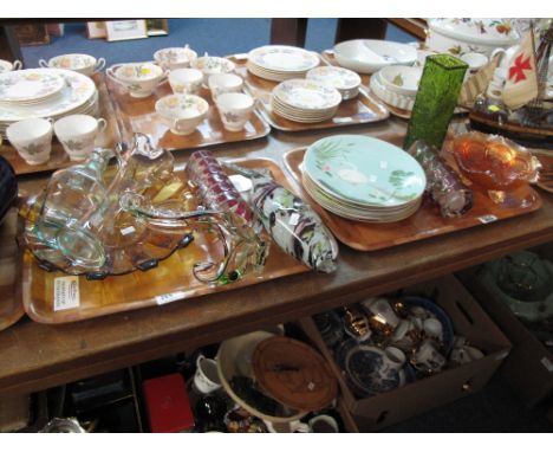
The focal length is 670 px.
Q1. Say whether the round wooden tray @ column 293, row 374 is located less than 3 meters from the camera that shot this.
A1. yes

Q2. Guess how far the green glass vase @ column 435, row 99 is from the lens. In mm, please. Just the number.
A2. 1386

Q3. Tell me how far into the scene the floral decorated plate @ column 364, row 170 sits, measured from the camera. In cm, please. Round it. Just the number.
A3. 132

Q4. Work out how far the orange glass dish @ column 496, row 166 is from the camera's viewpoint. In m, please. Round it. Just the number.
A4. 1.38

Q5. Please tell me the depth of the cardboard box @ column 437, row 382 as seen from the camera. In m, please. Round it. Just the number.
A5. 1.66

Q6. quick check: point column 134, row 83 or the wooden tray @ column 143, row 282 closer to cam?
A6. wooden tray @ column 143, row 282

